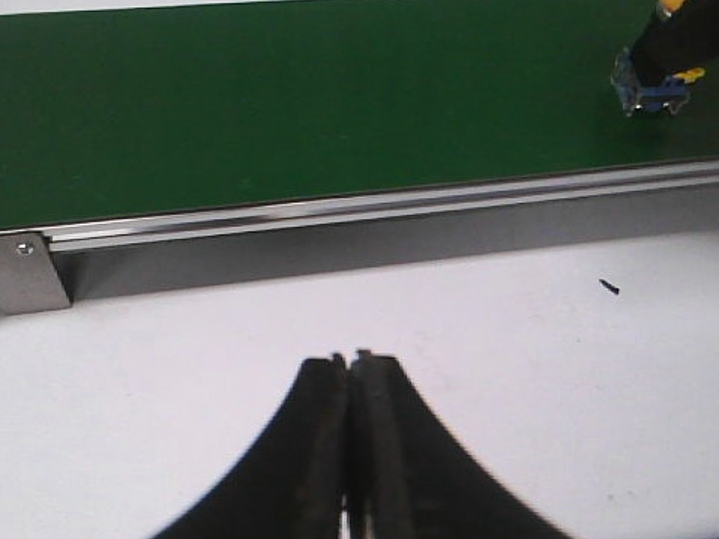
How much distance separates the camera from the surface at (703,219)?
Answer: 46.7 cm
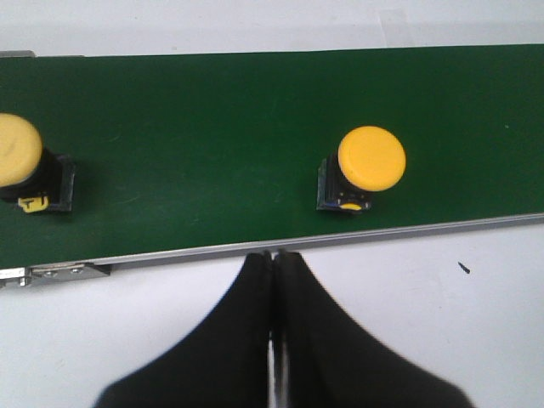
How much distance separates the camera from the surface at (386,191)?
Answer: 30.5 cm
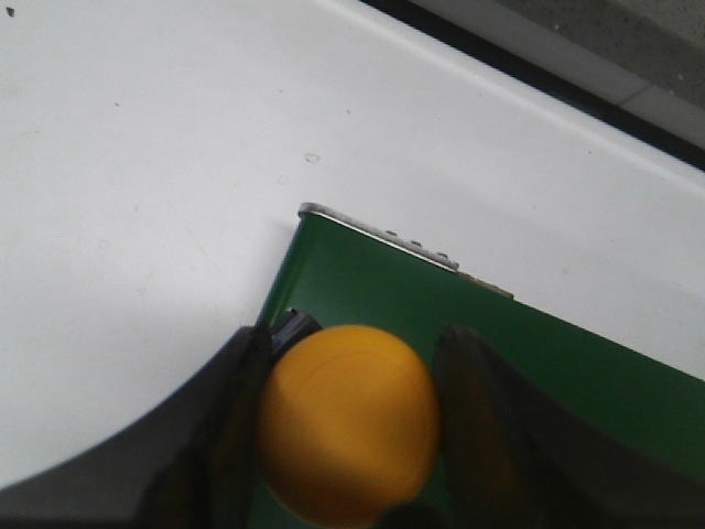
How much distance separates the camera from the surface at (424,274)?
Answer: 25.6 cm
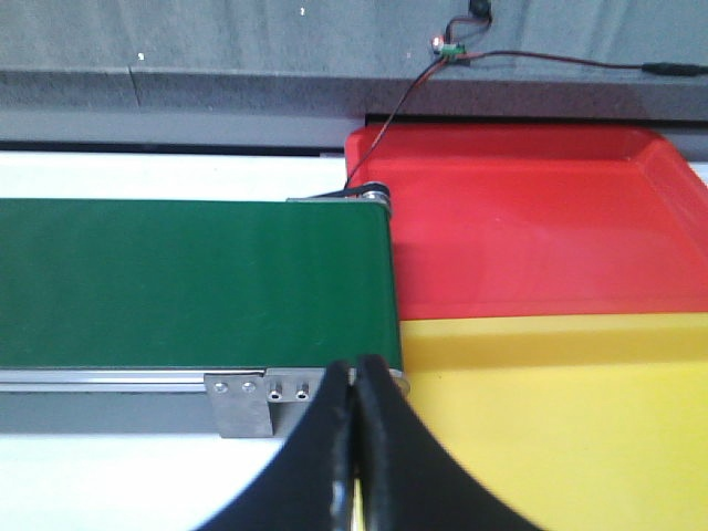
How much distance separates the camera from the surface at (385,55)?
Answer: 54.5 cm
